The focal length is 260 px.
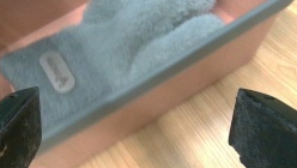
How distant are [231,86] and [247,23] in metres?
0.085

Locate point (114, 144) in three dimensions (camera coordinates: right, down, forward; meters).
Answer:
(-0.031, 0.054, 0.227)

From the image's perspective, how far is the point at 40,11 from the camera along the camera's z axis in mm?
286

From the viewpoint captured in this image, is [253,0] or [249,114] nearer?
[249,114]

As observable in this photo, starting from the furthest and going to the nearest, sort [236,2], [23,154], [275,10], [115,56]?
[236,2] → [115,56] → [275,10] → [23,154]

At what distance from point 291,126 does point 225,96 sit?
17.6 cm

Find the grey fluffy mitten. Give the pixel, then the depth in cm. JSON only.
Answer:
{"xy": [144, 21], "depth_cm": 22.7}

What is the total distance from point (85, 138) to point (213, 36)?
10.8 centimetres

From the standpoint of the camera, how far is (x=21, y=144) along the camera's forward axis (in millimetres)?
71

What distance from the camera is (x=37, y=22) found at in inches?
11.52

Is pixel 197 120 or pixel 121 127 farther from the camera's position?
pixel 197 120

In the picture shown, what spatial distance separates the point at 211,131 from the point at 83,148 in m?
0.109

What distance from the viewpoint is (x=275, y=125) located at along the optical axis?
7.8 cm

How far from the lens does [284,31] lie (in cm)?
27.8

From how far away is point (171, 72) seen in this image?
166 millimetres

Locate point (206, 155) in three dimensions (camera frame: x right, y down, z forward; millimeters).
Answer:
(46, 58, 220)

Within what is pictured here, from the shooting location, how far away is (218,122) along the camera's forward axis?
9.20 inches

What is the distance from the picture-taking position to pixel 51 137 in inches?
5.54
